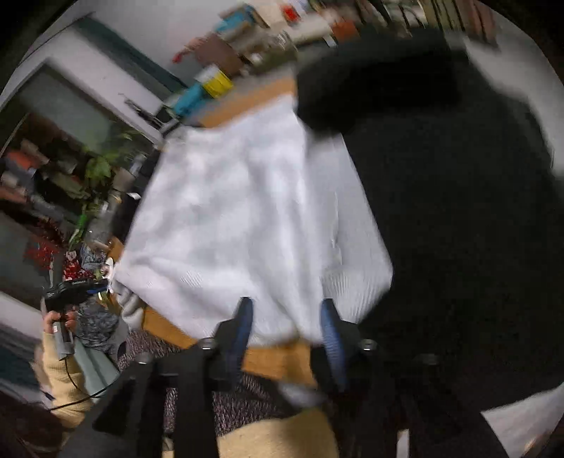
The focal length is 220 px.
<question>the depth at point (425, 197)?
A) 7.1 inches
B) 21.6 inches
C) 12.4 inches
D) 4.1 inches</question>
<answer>A</answer>
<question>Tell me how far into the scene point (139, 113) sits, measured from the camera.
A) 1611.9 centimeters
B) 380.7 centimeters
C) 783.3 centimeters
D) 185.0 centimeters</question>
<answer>D</answer>
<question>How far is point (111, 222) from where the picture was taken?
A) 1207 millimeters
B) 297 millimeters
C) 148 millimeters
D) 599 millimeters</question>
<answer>D</answer>
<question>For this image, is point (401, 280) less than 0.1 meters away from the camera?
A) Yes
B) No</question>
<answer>B</answer>
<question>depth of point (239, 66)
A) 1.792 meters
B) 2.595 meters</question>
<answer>A</answer>
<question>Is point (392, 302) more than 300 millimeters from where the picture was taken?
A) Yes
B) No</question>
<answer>B</answer>
